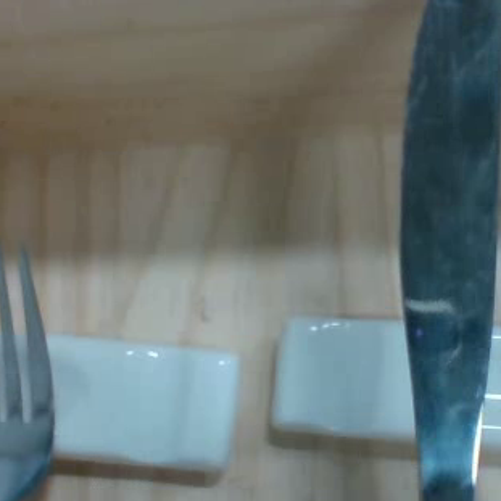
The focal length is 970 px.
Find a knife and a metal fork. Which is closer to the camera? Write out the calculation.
Knife: pixel (451, 129), depth ≈ 16.9 cm
Metal fork: pixel (0, 447), depth ≈ 26.3 cm
Depths: 16.9 < 26.3
Closer: knife
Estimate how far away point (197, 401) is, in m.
0.267
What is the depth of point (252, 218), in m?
0.286
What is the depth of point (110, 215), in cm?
28.8
